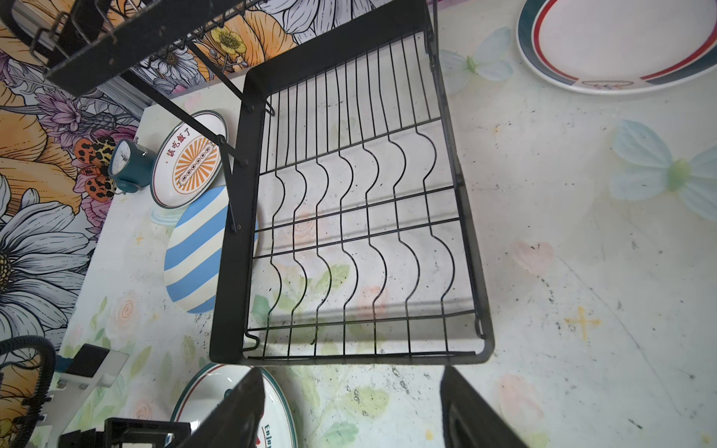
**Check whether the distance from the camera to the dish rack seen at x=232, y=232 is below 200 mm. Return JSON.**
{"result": false}

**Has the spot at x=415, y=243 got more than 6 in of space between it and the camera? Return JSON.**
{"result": true}

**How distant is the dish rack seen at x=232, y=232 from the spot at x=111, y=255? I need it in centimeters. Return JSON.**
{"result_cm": 41}

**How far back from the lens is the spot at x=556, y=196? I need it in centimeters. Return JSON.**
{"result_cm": 26}

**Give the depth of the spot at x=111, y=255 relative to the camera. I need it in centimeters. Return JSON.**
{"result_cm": 53}

